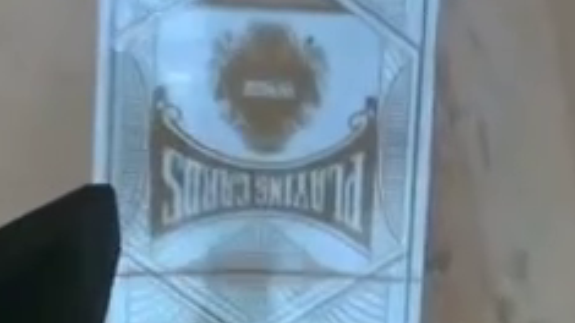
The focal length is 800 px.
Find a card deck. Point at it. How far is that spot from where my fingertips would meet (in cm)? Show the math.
Where the fingertips would meet: at (386, 208), depth ≈ 11.0 cm
Card deck: at (265, 138), depth ≈ 15.5 cm
Forward = object depth − fingertip depth = 15.5 − 11.0 = 4.5 cm
Right of the fingertips ≈ -1.9 cm
Down from the fingertips ≈ -0.6 cm
Total distance = √(forward² + right² + down²) = √(4.5² + (-1.9)² + (-0.6)²) = 4.9 cm
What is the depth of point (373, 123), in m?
0.15
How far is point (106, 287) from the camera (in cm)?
10.2
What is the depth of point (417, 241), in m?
0.16
